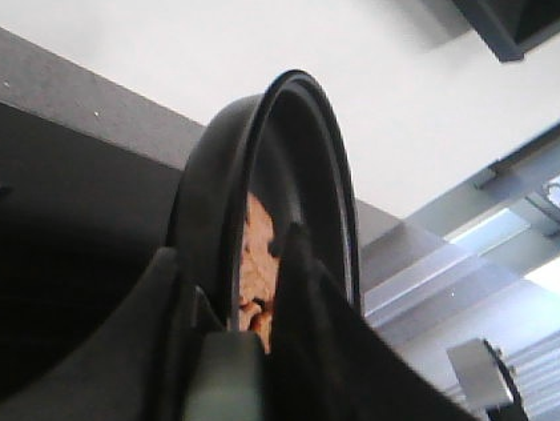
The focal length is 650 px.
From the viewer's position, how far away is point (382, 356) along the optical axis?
0.288 ft

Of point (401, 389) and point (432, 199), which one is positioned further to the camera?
point (432, 199)

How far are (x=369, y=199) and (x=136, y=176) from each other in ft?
1.97

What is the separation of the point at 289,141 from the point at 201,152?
0.303 feet

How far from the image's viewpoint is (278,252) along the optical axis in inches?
10.14

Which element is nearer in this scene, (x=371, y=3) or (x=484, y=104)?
(x=371, y=3)

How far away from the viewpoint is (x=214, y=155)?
0.17m

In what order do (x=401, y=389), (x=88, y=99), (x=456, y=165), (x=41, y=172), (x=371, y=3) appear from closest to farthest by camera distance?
(x=401, y=389), (x=41, y=172), (x=88, y=99), (x=371, y=3), (x=456, y=165)

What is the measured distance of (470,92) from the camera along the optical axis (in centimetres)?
94.0

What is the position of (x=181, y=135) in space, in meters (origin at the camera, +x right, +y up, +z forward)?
(-0.111, 0.085, 0.728)

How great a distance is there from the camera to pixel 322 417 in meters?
0.08

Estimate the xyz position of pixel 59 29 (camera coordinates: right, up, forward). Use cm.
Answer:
(-20.4, 16.6, 58.3)

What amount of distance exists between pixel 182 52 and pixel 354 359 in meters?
0.62

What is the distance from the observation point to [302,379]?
0.307 feet

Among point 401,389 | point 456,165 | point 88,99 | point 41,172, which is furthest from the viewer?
point 456,165

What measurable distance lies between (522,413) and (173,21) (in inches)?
17.74

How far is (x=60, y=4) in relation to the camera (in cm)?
56.0

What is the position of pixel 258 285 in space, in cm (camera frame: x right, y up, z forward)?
(-0.8, -2.6, 23.0)

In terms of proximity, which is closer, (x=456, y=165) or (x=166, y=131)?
(x=166, y=131)

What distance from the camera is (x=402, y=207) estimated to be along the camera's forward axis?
120.6 centimetres

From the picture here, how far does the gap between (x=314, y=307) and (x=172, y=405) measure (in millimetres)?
25

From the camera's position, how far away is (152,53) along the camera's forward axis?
2.141 feet

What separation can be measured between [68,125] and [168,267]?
48.3 centimetres
